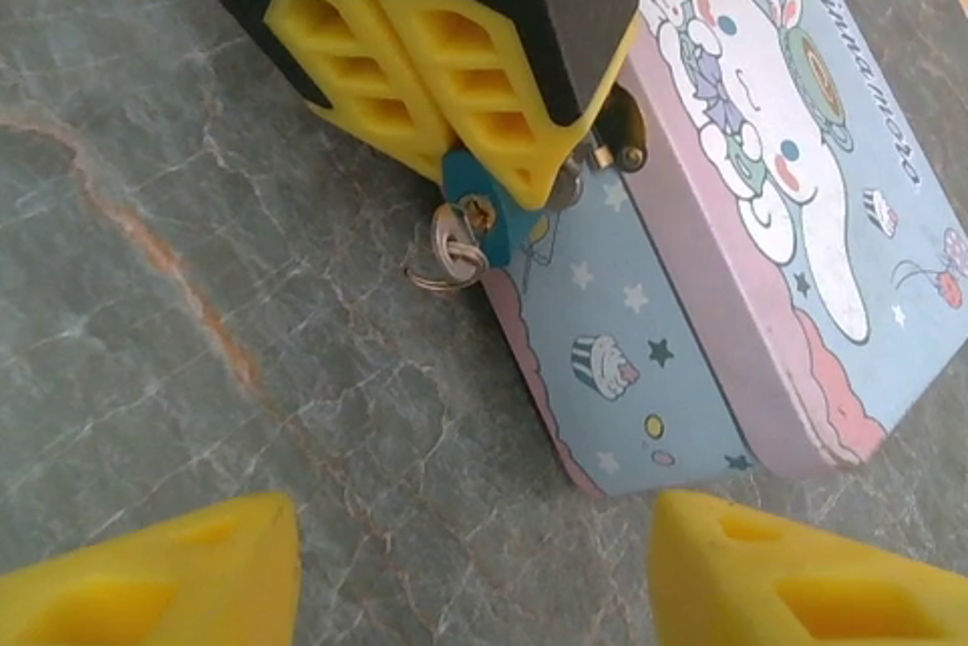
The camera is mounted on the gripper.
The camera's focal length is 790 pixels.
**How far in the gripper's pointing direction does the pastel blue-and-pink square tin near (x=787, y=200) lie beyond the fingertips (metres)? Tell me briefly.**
Estimated 0.100 meters.

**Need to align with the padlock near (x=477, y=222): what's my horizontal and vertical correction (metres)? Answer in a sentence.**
Slide 0.001 meters right and 0.009 meters up.

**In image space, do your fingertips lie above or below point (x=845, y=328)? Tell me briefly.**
In the frame, the fingertips are below point (x=845, y=328).

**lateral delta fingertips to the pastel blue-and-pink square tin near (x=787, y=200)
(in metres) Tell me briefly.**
Roughly 0.073 meters right.

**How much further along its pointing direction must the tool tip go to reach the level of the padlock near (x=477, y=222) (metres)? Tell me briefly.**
Around 0.067 meters to go.

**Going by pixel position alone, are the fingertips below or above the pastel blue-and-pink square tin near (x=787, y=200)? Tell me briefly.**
The fingertips appear below the pastel blue-and-pink square tin near (x=787, y=200) in the image.

